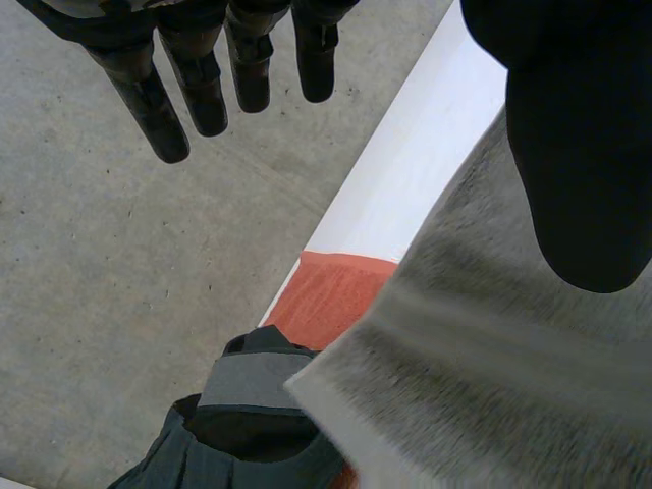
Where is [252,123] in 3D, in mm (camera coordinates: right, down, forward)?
(-124, -205, 659)

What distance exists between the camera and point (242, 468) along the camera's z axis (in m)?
0.21

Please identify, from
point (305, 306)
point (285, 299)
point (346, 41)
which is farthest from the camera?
point (346, 41)

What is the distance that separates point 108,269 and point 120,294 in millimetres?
42

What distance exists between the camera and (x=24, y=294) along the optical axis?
0.56 m

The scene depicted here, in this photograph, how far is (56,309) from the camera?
571mm

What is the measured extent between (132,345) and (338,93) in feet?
1.77

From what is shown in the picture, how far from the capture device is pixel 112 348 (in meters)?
0.60

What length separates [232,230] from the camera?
654mm

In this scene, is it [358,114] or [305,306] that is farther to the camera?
[358,114]

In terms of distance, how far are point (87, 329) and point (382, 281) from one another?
47.1 cm

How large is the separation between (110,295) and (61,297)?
6.3 cm

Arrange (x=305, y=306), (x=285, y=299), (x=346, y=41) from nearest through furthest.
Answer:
(x=305, y=306) < (x=285, y=299) < (x=346, y=41)

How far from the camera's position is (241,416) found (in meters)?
0.29

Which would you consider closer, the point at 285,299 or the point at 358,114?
the point at 285,299

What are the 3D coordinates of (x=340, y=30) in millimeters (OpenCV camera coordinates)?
(24, -388, 708)

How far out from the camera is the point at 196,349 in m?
0.64

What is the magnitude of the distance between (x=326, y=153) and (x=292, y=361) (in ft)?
1.60

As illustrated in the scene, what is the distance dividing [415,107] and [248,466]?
1.750ft

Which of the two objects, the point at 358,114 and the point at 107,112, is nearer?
the point at 107,112

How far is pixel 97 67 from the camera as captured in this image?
58.0cm

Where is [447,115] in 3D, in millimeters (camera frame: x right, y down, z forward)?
(142, -156, 468)

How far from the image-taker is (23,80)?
550mm
